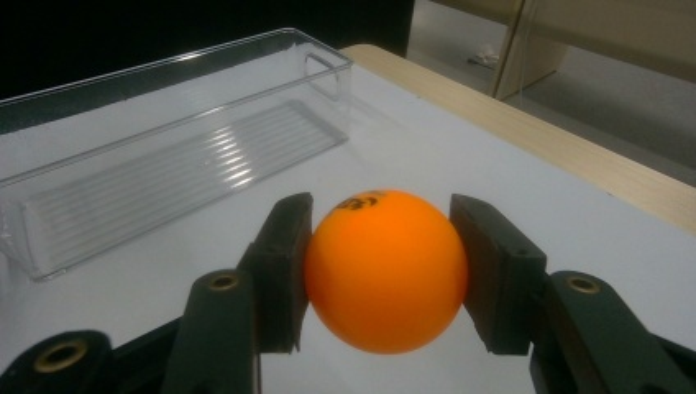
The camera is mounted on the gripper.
What's the minimum gripper opening that fits around the orange ball at pixel x=384, y=258? (in centimeters) Leave out the unit.
3.5
Need depth of the orange ball at pixel x=384, y=258 from the camera. (in centimeters) Leave out the unit.
7.0
